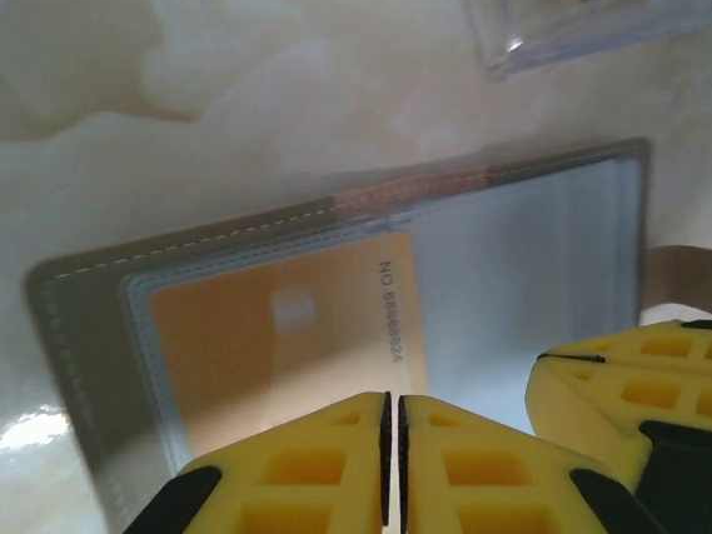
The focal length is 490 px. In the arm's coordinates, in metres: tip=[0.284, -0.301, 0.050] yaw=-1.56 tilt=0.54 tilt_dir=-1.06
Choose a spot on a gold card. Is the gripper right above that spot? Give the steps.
Gold card: at (268, 343)
Where the gripper would land: (332, 349)
Offset right in the picture ≈ -0.016 m
Offset up in the picture ≈ 0.004 m
Picture right, in the arm's axes = (cos(yaw), sin(yaw)) = (cos(-1.56), sin(-1.56)) = (0.011, -1.000)
Picture up, in the arm's axes = (-sin(yaw), cos(yaw)) = (1.000, 0.011)
Move = offset right * picture right + offset up * picture up = -0.016 * (0.011, -1.000) + 0.004 * (1.000, 0.011) = (0.004, 0.016) m
New position = tip + move = (0.284, -0.301) + (0.004, 0.016) = (0.288, -0.285) m
Length of the move = sqrt(0.004^2 + 0.016^2) = 0.016 m
Lined up (within 0.02 m)? 0.016 < 0.02, so yes
